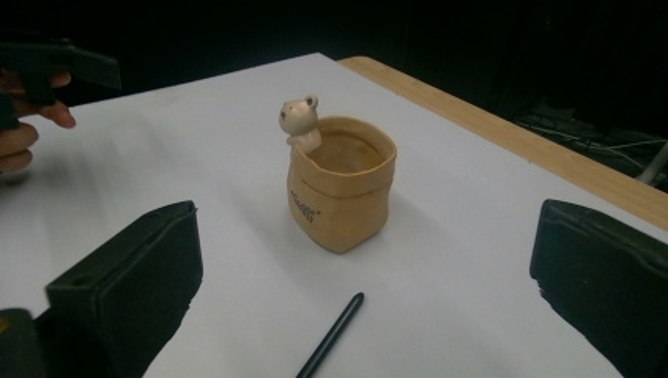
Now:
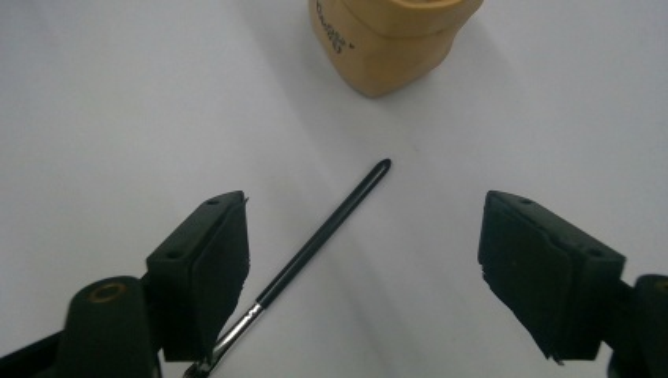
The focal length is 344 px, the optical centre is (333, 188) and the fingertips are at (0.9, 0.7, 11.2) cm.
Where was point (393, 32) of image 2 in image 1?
[341, 193]
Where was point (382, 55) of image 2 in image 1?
[339, 213]
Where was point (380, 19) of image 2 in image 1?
[331, 186]
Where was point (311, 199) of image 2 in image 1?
[300, 333]
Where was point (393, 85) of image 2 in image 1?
[354, 240]
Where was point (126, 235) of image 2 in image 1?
out of view
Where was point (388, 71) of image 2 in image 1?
[347, 226]
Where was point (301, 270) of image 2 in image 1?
out of view
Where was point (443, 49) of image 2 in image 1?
[381, 210]
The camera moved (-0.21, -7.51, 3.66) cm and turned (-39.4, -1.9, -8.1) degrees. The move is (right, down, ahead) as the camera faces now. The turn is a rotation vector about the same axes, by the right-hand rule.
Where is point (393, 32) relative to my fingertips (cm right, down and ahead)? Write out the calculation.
Match in image 1: (341, 193)
Lens distortion: small
With the camera's turn undone = (341, 193) rotated by (39.4, 1.9, 8.1) degrees = (376, -83)
Parallax in y = -83 - 32 = -115 px
Pixels from centre = -83 - 188 = -271 px
Depth = (focal length · move down - pixels from centre · move ahead) / parallax = (344 · (-7.51) - (-271) · 3.66) / (-115) = (-2583.44 - (-991.86)) / (-115) = -1591.58 / (-115) = 13.8 cm
Right of the camera = (x - centre x) · depth / focal length = (393 - 333) · 13.8 / 344 = 2.4 cm
Down from the camera = (y - centre y) · depth / focal length = (32 - 188) · 13.8 / 344 = -6.3 cm
From the fingertips = (right, down, depth) - fingertips = (2.4, -6.3, 13.8) - (0.9, 0.7, 11.2) = (1.5, -7.0, 2.6) cm
If I closed now, would that point be between the fingertips? no
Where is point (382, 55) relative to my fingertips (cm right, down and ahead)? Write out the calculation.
Match in image 1: (339, 213)
Lens distortion: small
With the camera's turn undone = (339, 213) rotated by (39.4, 1.9, 8.1) degrees = (369, -52)
Parallax in y = -52 - 55 = -107 px
Pixels from centre = -52 - 188 = -240 px
Depth = (focal length · move down - pixels from centre · move ahead) / parallax = (344 · (-7.51) - (-240) · 3.66) / (-107) = (-2583.44 - (-878.4)) / (-107) = -1705.04 / (-107) = 15.9 cm
Right of the camera = (x - centre x) · depth / focal length = (382 - 333) · 15.9 / 344 = 2.3 cm
Down from the camera = (y - centre y) · depth / focal length = (55 - 188) · 15.9 / 344 = -6.1 cm
From the fingertips = (right, down, depth) - fingertips = (2.3, -6.1, 15.9) - (0.9, 0.7, 11.2) = (1.4, -6.8, 4.7) cm
If I closed now, would that point be between the fingertips? no
